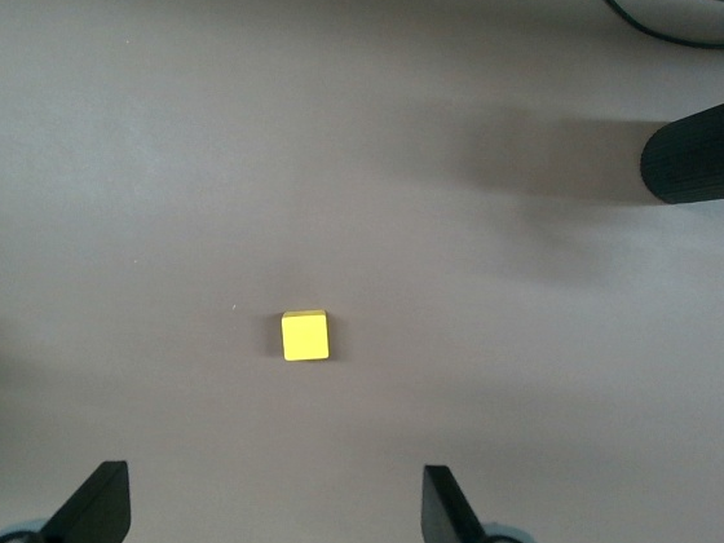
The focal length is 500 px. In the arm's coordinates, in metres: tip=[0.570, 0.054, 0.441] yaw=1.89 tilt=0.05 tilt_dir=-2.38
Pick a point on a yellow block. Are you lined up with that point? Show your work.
Yellow block: pixel (304, 335)
Spot straight below the gripper: (308, 324)
Offset right in the picture: about -0.005 m
Offset up in the picture: about -0.013 m
Picture right, in the arm's axes = (cos(yaw), sin(yaw)) = (cos(1.89), sin(1.89)) = (-0.314, 0.949)
Picture up, in the arm's axes = (-sin(yaw), cos(yaw)) = (-0.949, -0.314)
Move = offset right * picture right + offset up * picture up = -0.005 * (-0.314, 0.949) + (-0.013) * (-0.949, -0.314) = (0.014, -0.001) m
Target = tip + move = (0.570, 0.054) + (0.014, -0.001) = (0.584, 0.053) m
Length of the move = sqrt(0.014^2 + (-0.001)^2) = 0.014 m
Lined up (within 0.02 m)? 0.014 < 0.02, so yes
